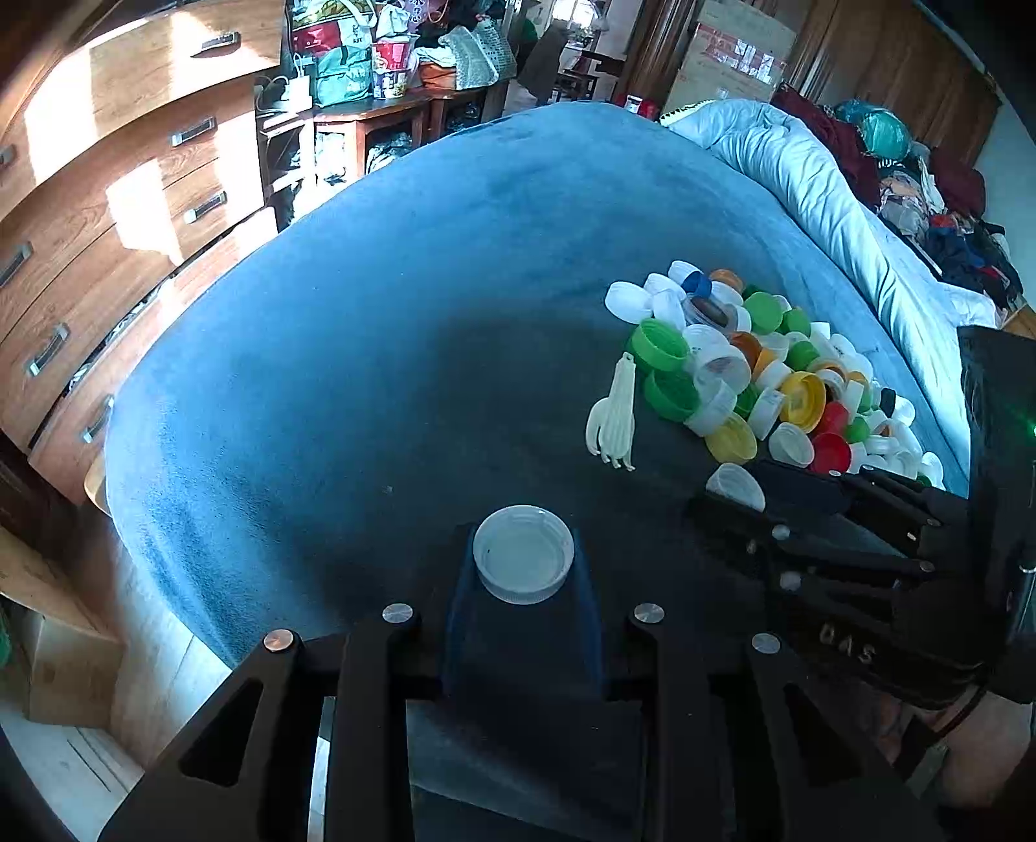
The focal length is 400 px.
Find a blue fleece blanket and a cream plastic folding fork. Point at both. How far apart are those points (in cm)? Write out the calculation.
Blue fleece blanket: at (363, 311), depth ≈ 17.5 cm
Cream plastic folding fork: at (614, 414), depth ≈ 16.4 cm
Offset across the image ≈ 12.6 cm
Depth offset = 17.5 - 16.4 = 1.1 cm
Straight-line distance = √(offset across the image² + depth offset²) = √(12.6² + 1.1²) = 12.6 cm
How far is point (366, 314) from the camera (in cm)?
17.5
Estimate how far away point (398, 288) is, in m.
0.190
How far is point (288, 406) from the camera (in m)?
0.138
